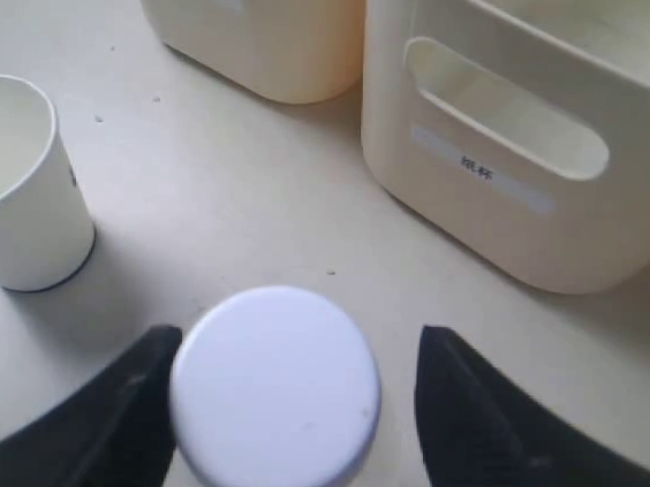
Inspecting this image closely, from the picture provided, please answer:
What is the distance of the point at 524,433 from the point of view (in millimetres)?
81

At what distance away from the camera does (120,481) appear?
3.27 inches

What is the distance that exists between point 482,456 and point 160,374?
54 mm

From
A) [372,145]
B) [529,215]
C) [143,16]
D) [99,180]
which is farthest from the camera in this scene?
[143,16]

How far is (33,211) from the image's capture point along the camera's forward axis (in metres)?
0.223

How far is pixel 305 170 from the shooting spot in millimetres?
317

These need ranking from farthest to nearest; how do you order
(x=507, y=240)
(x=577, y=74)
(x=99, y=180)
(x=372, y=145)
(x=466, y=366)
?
1. (x=99, y=180)
2. (x=372, y=145)
3. (x=507, y=240)
4. (x=577, y=74)
5. (x=466, y=366)

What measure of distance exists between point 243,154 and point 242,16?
0.075 m

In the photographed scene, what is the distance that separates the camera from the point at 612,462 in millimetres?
74

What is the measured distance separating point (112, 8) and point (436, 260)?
10.98 inches

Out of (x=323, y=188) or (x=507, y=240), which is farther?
(x=323, y=188)

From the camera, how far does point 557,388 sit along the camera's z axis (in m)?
0.262

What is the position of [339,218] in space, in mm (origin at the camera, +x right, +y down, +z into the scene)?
(8, -14, 302)

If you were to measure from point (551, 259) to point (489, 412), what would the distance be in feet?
0.604

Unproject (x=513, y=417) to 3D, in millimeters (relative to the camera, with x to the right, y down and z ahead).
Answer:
(27, 25, 85)

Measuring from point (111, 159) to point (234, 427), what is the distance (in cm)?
25.6

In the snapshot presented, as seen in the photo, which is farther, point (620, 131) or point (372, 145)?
point (372, 145)

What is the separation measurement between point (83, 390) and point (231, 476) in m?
0.027

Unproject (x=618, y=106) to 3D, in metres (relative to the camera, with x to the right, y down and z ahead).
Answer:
(0.085, -0.040, 0.168)

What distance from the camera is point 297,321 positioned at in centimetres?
10.9

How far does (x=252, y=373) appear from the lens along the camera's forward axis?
103mm

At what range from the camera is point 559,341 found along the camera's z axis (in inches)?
10.75

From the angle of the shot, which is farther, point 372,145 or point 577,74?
point 372,145
